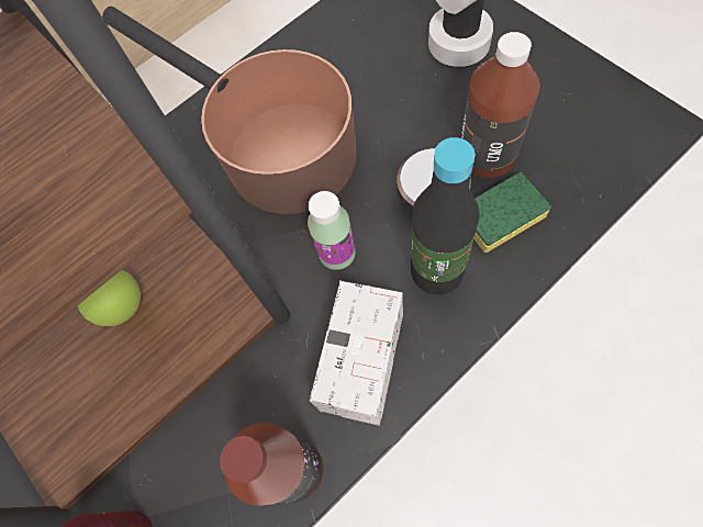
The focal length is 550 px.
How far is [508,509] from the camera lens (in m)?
1.193

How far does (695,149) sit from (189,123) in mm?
1386

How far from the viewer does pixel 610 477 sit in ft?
3.938

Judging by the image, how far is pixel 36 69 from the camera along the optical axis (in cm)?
42.0

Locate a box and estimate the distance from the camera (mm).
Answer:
[358,352], 512 mm

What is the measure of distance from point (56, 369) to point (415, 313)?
400 millimetres

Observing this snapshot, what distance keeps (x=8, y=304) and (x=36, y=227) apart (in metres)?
0.054

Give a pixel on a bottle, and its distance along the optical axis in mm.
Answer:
(331,231), 549 mm

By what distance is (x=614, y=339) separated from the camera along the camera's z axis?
131.3cm

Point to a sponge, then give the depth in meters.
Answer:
(509,211), 0.613 meters

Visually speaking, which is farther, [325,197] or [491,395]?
[491,395]

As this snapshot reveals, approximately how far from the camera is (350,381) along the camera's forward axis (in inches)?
19.78

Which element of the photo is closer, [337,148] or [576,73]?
[337,148]

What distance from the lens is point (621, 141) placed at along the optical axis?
2.178ft

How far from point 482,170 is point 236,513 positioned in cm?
46.1

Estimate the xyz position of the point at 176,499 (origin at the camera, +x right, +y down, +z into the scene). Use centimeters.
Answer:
(-17.6, 23.7, 55.1)

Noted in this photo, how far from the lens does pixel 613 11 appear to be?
1.699m

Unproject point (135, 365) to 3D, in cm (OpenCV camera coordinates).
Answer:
(-23.5, 11.1, 59.6)

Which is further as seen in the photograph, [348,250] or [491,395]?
[491,395]

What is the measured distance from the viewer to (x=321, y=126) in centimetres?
70.6
